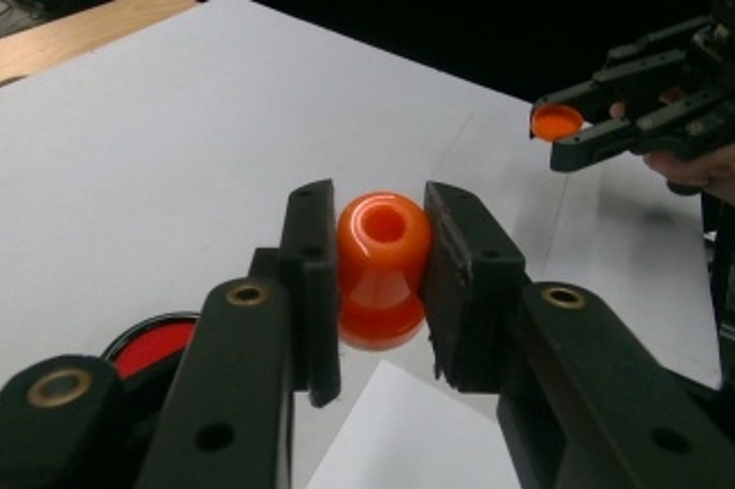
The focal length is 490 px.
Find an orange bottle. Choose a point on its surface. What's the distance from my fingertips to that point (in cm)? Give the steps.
Where the fingertips would meet: at (366, 249), depth ~ 10.8 cm
Orange bottle: at (382, 271), depth ~ 9.6 cm
Ahead = object depth - fingertip depth = 9.6 - 10.8 = -1.2 cm
Right of the fingertips ~ 0.3 cm
Down from the fingertips ~ 0.5 cm
Distance = sqrt(ahead**2 + right**2 + down**2) = sqrt((-1.2)**2 + 0.3**2 + 0.5**2) = 1.3 cm
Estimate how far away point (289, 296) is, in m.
0.076
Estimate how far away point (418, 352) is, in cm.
24.8
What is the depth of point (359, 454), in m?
0.207
